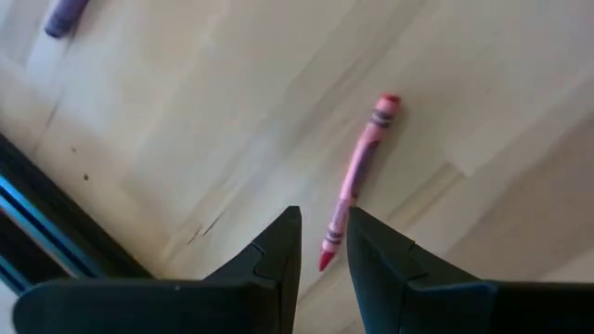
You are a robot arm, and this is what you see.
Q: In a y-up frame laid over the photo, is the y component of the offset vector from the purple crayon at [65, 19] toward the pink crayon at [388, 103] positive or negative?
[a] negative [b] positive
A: a
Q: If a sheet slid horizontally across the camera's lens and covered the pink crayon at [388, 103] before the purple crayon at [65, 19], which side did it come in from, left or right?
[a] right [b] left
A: a
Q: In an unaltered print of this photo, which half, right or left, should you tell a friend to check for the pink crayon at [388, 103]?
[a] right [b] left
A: a
